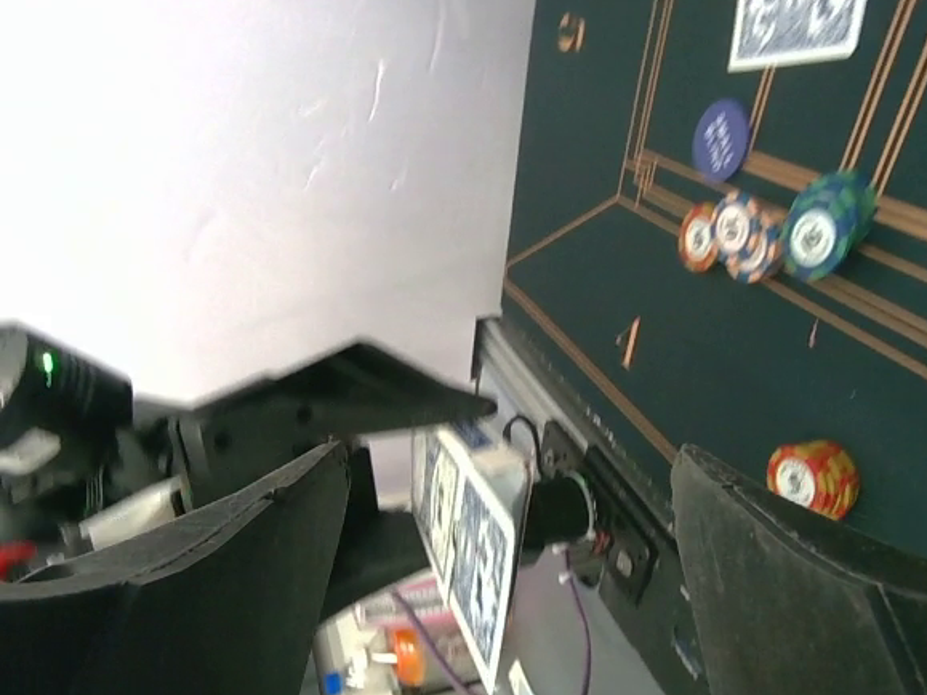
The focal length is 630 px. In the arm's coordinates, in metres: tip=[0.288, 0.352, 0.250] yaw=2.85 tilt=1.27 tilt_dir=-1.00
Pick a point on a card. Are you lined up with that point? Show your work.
Card: pixel (791, 23)
Where the gripper would land if lowered vertically: right of the picture
Offset right in the picture ≈ -0.146 m
Offset up in the picture ≈ 0.167 m
Picture right, in the arm's axes = (cos(yaw), sin(yaw)) = (cos(2.85), sin(2.85)) = (-0.958, 0.287)
Picture up, in the arm's axes = (-sin(yaw), cos(yaw)) = (-0.287, -0.958)
Move = offset right × picture right + offset up × picture up = -0.146 × (-0.958, 0.287) + 0.167 × (-0.287, -0.958) = (0.092, -0.202) m
New position = tip + move = (0.288, 0.352) + (0.092, -0.202) = (0.380, 0.150) m
Distance to move = √(0.092² + (-0.202)²) = 0.222 m
Lined up (within 0.02 m)? 0.222 ≥ 0.02, so no
